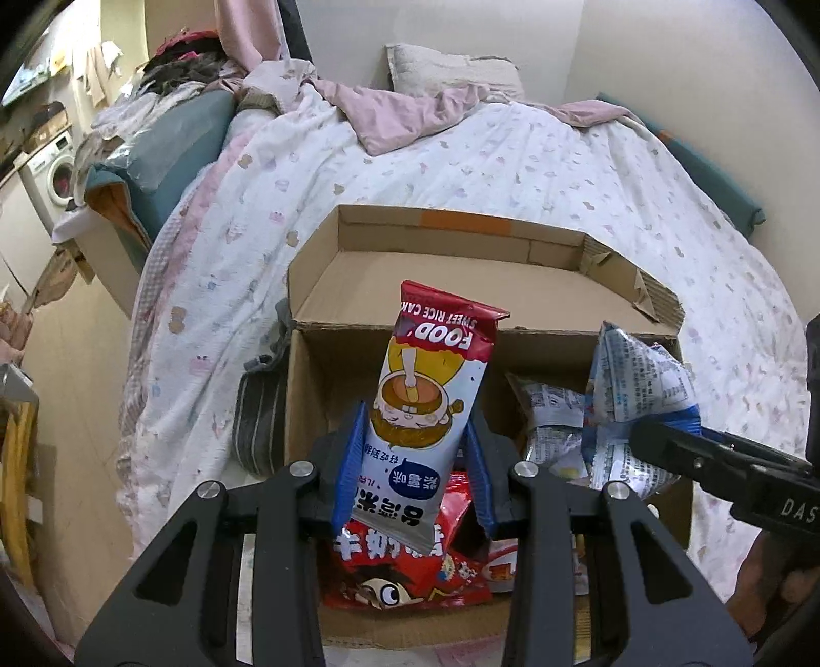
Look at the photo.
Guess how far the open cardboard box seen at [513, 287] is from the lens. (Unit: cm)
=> Roughly 24.3 centimetres
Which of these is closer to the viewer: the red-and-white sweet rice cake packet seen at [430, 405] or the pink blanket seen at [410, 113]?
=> The red-and-white sweet rice cake packet
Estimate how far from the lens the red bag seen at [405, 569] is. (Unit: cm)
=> Roughly 13.8 centimetres
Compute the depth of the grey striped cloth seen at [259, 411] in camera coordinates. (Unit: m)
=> Roughly 0.222 metres
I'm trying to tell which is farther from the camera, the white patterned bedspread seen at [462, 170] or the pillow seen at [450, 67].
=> The pillow
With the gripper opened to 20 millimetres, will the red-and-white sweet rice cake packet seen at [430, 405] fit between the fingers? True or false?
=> False
